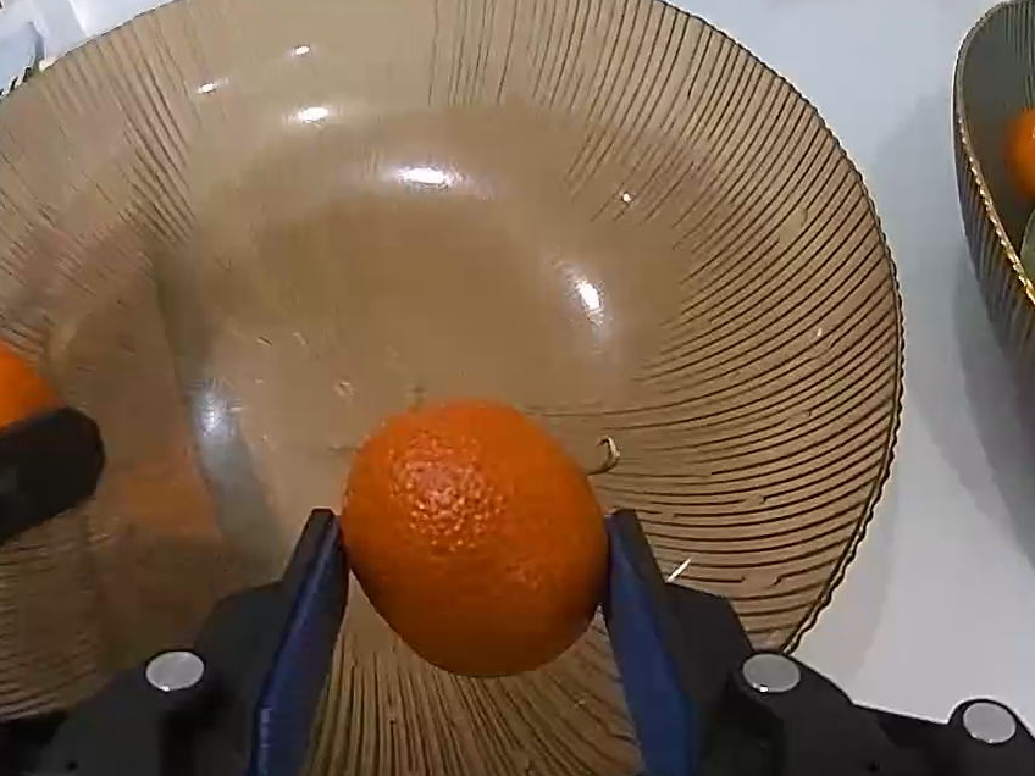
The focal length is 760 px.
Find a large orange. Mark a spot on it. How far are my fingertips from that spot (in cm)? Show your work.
Where the fingertips would meet: at (474, 552), depth ≈ 12.9 cm
Large orange: at (470, 521), depth ≈ 10.3 cm
Forward = object depth - fingertip depth = 10.3 - 12.9 = -2.6 cm
Right of the fingertips ≈ -0.1 cm
Down from the fingertips ≈ -1.2 cm
Total distance = √(forward² + right² + down²) = √((-2.6)² + (-0.1)² + (-1.2)²) = 2.9 cm
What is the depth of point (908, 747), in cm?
6.3
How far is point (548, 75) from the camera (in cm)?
24.0
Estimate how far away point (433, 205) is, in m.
0.245
